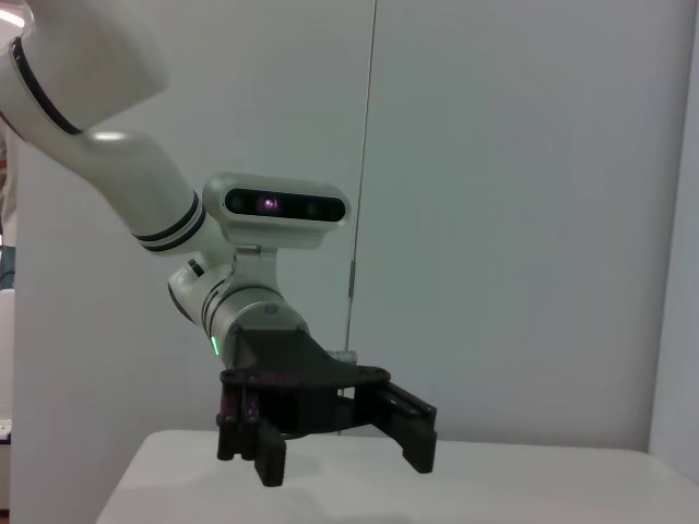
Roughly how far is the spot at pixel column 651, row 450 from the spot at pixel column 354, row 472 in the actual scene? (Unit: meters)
Approx. 0.433 meters.
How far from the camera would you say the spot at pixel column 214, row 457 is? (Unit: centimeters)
Approx. 76.0 centimeters.
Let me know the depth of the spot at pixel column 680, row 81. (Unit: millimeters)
Approx. 890 millimeters.
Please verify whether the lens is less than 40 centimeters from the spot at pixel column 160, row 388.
No.
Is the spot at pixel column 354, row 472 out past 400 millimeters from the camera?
Yes.
